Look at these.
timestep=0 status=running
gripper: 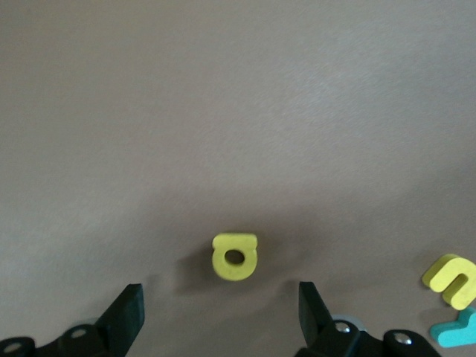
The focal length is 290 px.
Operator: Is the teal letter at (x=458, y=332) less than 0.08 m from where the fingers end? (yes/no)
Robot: no
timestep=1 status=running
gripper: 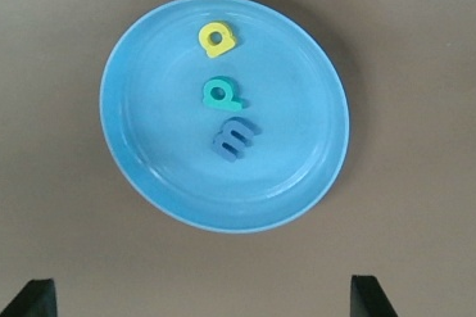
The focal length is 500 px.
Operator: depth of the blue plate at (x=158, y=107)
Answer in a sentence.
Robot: The blue plate at (x=158, y=107) is at a depth of 0.406 m.
